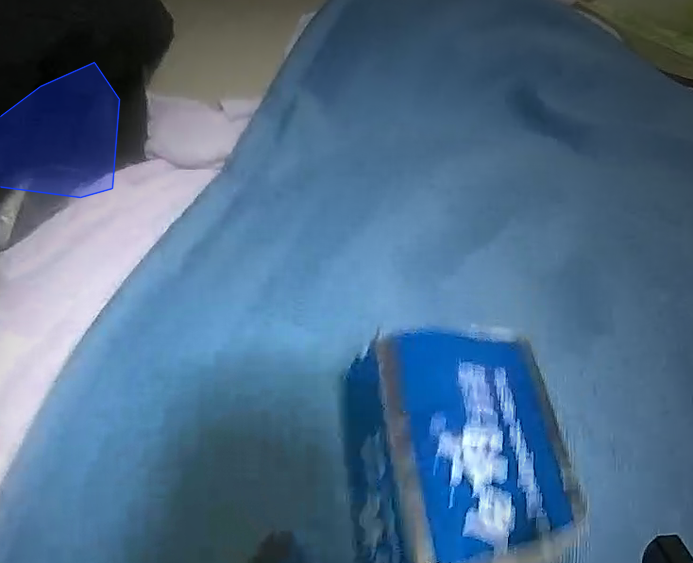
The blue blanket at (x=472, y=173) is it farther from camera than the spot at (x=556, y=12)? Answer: No
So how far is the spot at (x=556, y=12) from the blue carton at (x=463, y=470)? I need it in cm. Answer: About 45.5 cm
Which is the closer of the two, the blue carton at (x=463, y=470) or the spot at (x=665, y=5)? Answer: The blue carton at (x=463, y=470)
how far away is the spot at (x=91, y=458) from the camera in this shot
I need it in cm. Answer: About 23.7 cm
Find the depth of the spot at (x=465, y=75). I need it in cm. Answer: About 44.6 cm
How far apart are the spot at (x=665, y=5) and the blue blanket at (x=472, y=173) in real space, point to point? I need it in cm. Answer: About 44.4 cm
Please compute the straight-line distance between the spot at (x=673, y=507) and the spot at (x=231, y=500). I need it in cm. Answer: About 17.4 cm
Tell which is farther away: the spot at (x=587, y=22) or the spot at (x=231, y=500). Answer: The spot at (x=587, y=22)
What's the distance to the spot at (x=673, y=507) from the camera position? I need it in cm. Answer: About 18.3 cm
